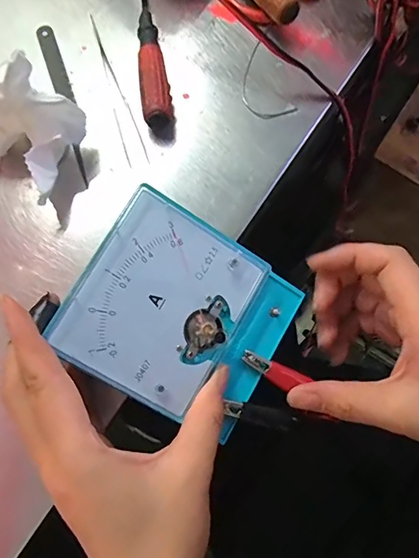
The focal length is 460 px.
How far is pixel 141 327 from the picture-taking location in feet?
0.78

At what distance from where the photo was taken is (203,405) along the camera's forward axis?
0.23m

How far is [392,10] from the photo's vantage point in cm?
31.2

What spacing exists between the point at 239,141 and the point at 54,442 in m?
0.21

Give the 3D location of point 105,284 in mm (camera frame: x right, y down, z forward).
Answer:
(-53, 3, 234)

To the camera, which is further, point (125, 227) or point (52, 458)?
point (125, 227)

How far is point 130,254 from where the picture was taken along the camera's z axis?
0.786ft

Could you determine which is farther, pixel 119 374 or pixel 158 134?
pixel 158 134

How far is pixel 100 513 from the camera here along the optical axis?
19.3cm

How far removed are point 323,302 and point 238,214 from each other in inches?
3.08

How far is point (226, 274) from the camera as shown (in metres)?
0.25

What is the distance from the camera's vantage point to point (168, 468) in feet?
0.69

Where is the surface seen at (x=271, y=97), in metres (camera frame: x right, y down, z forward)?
(0.042, -0.122, 0.314)

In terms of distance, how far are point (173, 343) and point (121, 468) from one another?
0.07 m

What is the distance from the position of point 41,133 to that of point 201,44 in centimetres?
13.2

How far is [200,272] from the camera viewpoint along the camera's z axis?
9.82 inches

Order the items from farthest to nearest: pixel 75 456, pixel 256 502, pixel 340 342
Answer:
pixel 256 502 > pixel 340 342 > pixel 75 456

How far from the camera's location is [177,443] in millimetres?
218

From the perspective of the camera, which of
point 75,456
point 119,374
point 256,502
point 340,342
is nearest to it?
point 75,456

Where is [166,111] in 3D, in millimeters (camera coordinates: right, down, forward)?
(-27, -106, 294)

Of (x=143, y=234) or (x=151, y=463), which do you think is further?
(x=143, y=234)

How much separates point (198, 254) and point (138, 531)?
13.7 centimetres

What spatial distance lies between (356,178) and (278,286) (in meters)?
0.26
